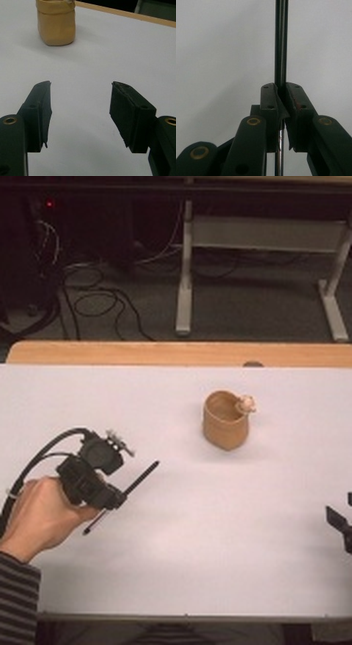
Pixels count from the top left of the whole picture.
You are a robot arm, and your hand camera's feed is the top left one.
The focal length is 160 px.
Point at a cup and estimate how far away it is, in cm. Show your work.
Position in the image: (56, 22)
Opposite edges: (37, 23), (75, 23)
Apparent size = 75 - 37 = 38 px
Actual size ≈ 6.7 cm
Depth = focal length × actual size / apparent size = 160 × 6.7 / 38 = 28.2 cm
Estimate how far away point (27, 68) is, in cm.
25.8
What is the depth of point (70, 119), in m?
0.191
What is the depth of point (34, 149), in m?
0.078
